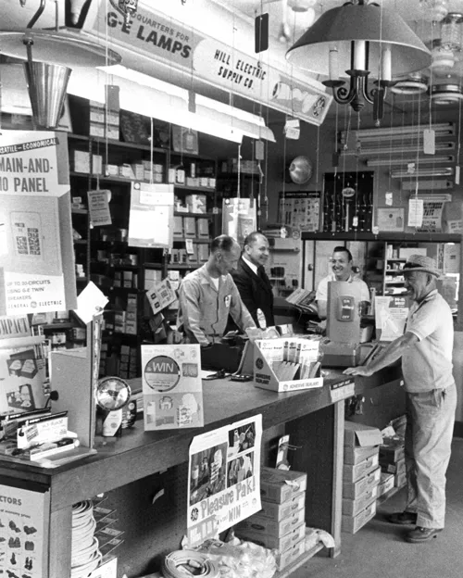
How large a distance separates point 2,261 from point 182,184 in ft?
24.5

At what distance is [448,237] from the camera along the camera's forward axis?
22.7 ft

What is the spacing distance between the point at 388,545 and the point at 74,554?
254 centimetres

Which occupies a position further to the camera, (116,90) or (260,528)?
(116,90)

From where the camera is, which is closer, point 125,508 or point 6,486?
point 6,486

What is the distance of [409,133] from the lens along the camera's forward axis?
34.6ft

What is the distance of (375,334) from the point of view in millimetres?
6543

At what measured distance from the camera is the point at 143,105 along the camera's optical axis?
226 inches

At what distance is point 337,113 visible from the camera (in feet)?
35.0

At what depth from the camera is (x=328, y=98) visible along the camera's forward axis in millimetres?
7316

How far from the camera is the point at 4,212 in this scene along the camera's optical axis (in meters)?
2.23

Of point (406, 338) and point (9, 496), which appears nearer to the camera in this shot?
point (9, 496)

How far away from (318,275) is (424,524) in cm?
589

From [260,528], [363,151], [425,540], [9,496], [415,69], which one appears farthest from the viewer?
[363,151]

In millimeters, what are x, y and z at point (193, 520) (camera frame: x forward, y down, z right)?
(3061, 963, -156)

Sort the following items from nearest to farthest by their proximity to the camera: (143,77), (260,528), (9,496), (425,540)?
(9,496) → (260,528) → (425,540) → (143,77)

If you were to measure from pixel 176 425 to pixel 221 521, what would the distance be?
604 millimetres

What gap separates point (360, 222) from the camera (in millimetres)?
11219

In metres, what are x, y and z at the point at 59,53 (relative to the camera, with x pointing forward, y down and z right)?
(2.61, -0.84, -0.61)

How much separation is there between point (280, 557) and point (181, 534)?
1.85ft

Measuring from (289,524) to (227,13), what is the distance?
4.06 m

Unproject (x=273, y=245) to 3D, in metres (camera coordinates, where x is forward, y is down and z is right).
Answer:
(11.42, -0.67, 0.66)

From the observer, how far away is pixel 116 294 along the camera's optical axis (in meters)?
9.30
